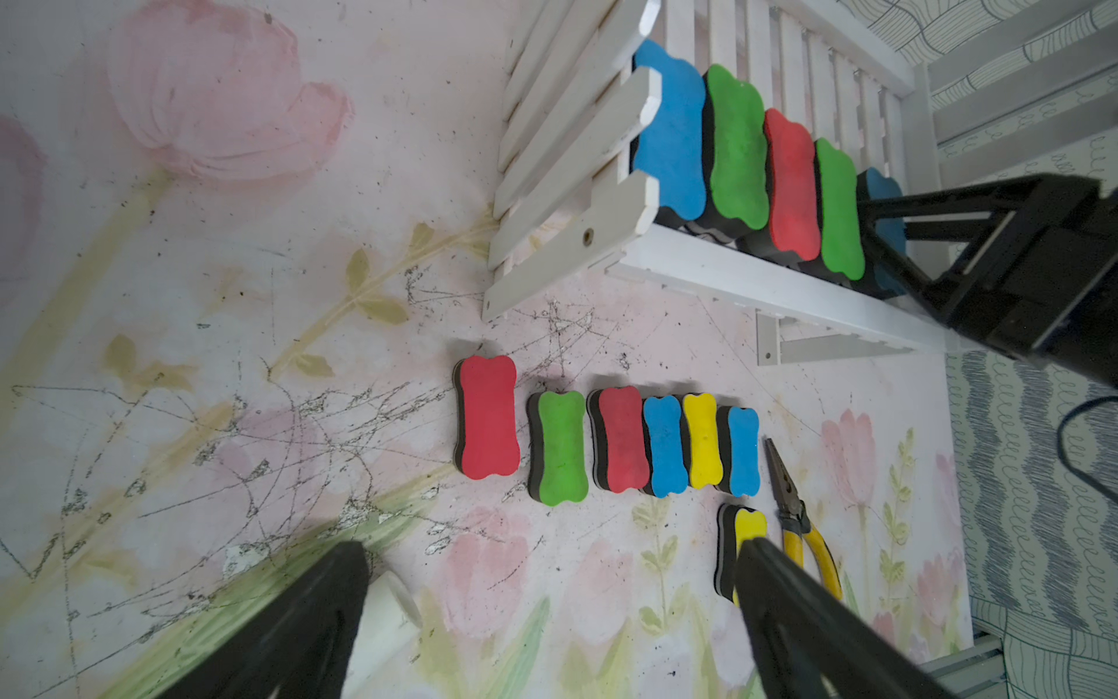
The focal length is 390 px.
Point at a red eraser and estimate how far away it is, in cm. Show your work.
Pixel: (487, 452)
Opposite edges: (459, 418), (515, 417)
Apparent size = √((515 − 459)² + (418 − 417)²) = 56 px
Real size ≈ 3.4 cm
Depth = focal length × real size ÷ apparent size = 390 × 3.4 ÷ 56 = 23.7 cm
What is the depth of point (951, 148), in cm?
29.4
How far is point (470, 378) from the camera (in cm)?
24.3
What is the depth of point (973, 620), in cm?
56.2
